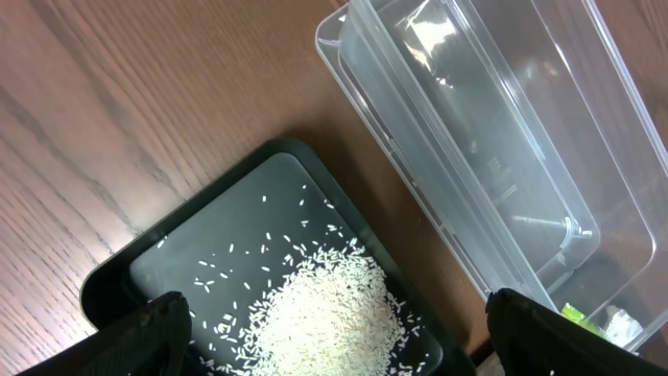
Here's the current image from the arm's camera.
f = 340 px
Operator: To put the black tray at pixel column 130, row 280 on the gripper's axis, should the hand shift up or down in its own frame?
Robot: Move down.
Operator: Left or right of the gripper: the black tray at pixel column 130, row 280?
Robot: left
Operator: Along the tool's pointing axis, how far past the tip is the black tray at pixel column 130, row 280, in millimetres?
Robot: Something like 131 mm.
